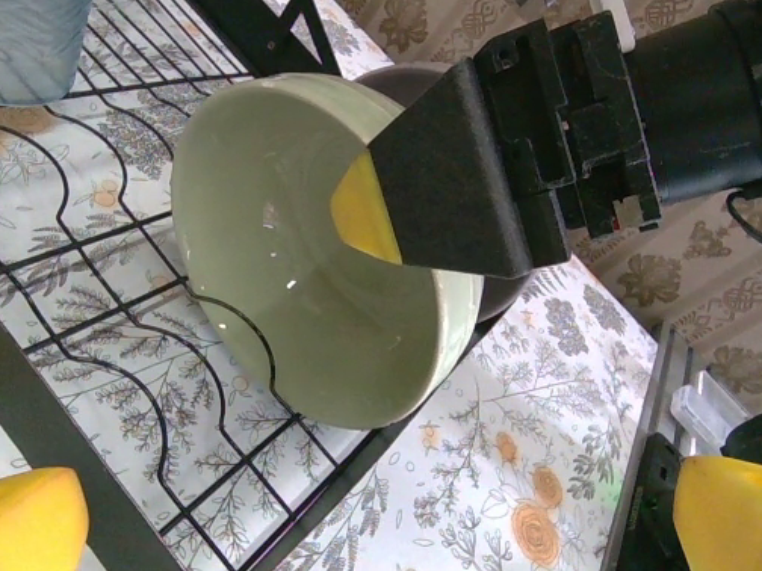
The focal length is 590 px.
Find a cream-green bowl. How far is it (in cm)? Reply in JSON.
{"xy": [284, 275], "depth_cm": 29.9}
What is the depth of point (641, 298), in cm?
68.7
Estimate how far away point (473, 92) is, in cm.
15.6
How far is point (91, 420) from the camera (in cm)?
25.5
